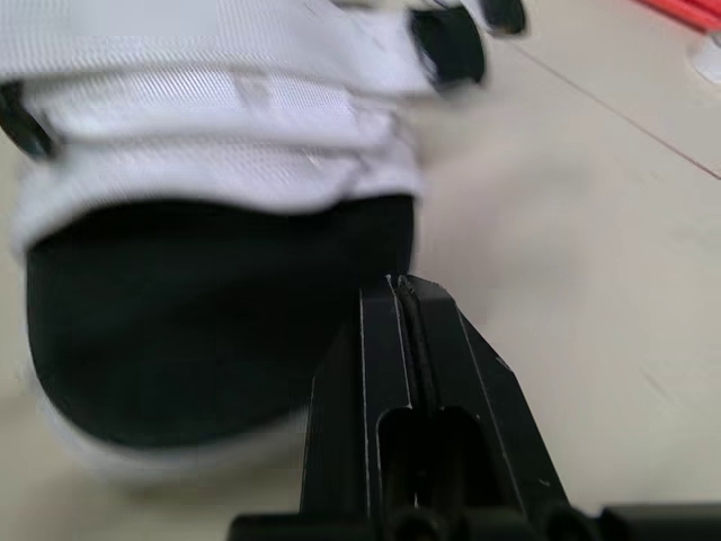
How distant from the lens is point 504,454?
0.180 ft

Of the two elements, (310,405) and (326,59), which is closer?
(310,405)

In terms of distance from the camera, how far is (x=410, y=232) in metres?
0.114

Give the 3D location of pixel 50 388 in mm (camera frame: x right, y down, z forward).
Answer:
(-60, 23, 82)

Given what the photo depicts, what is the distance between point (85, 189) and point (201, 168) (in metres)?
0.021

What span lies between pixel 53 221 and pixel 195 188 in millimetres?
29

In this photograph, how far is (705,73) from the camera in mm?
259

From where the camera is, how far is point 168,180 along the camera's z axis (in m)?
0.080

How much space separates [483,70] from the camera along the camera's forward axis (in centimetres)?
12.0

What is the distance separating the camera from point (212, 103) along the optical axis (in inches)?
3.31

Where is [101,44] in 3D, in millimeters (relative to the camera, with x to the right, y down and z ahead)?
(-48, -41, 79)

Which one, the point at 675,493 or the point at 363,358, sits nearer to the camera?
the point at 363,358

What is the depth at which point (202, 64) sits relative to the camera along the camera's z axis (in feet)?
0.279

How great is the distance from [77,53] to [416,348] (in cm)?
8.0

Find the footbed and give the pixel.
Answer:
[192,304]

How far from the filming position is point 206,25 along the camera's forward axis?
3.46 inches
